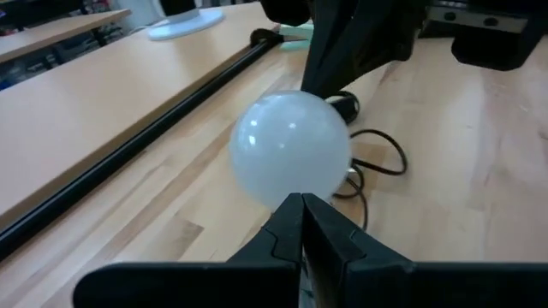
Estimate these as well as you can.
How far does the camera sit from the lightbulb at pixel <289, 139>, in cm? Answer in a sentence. The lightbulb at pixel <289, 139> is at a depth of 10.9 centimetres.
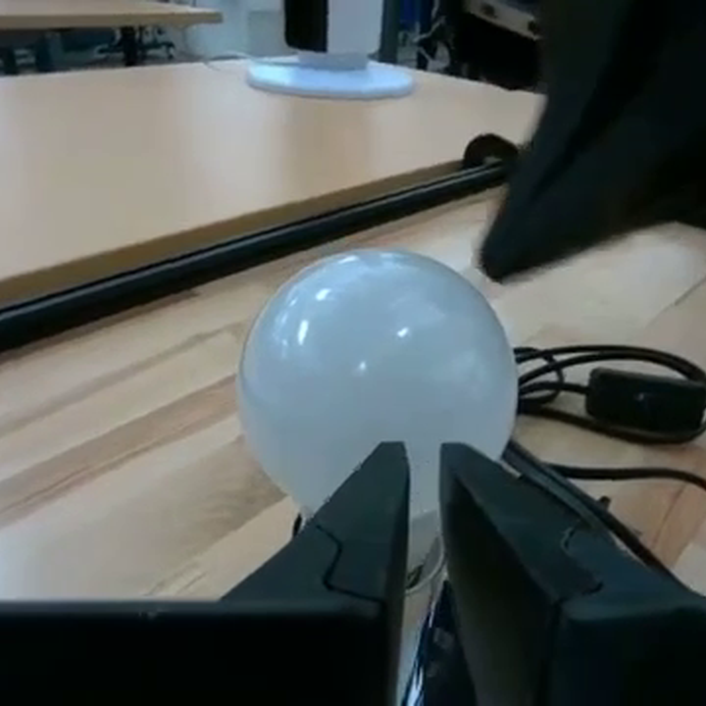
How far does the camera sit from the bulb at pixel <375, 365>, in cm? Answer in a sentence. The bulb at pixel <375, 365> is at a depth of 12.8 centimetres.
